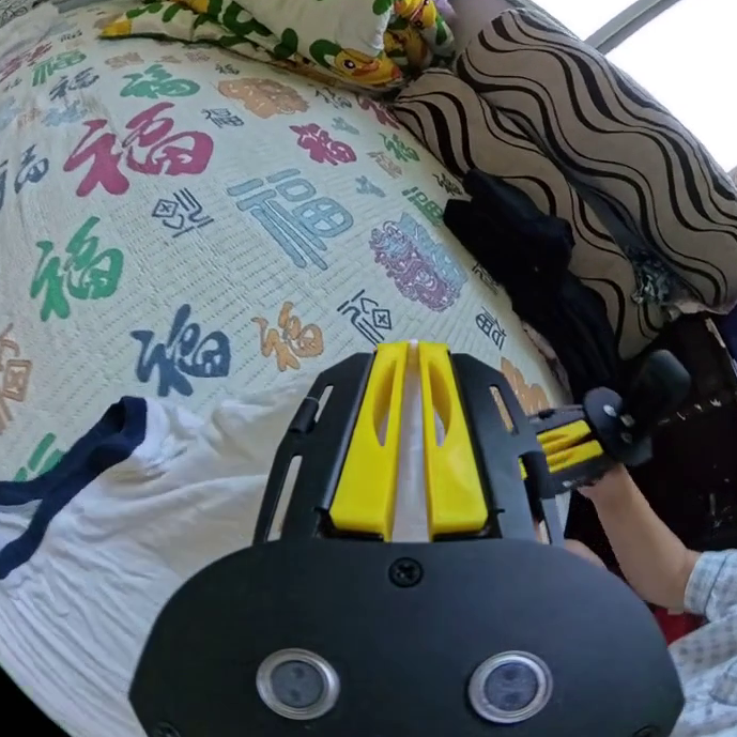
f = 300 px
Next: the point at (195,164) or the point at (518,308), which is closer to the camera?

The point at (195,164)

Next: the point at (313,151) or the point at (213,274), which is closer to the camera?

The point at (213,274)

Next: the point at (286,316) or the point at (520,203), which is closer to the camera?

The point at (286,316)

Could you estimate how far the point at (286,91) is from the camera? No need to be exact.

About 429 millimeters

